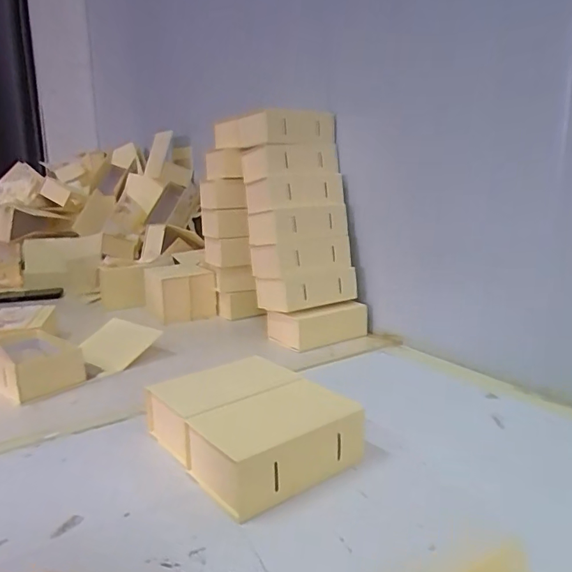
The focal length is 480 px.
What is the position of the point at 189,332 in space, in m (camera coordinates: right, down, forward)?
(-0.201, 0.098, 1.007)

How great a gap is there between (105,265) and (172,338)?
0.36 metres

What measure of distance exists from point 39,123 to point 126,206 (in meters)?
1.36

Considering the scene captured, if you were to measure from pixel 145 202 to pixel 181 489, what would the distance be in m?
1.30

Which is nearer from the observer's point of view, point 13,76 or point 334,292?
point 334,292

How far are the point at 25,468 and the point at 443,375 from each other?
0.57 metres

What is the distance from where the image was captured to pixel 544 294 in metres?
0.86

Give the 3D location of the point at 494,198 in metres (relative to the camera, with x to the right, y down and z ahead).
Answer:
(0.301, -0.127, 0.695)

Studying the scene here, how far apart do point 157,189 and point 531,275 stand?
3.837 ft

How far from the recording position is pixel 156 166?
1666 millimetres

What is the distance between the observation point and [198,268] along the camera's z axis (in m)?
1.18

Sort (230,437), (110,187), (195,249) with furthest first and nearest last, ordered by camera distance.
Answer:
(110,187)
(195,249)
(230,437)

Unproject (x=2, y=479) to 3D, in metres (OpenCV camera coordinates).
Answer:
(-0.290, 0.198, 0.495)

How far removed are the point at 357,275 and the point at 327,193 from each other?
0.558 feet

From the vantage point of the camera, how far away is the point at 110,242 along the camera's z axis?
1.28 metres

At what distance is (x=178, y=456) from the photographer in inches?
21.15

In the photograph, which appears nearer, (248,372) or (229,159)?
(248,372)

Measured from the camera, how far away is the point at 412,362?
0.79 meters

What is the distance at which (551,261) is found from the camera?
807 mm

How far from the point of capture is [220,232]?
1.01 m

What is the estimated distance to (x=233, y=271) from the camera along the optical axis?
1.03m

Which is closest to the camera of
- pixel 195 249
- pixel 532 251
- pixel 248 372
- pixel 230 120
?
pixel 248 372

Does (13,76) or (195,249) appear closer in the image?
(195,249)
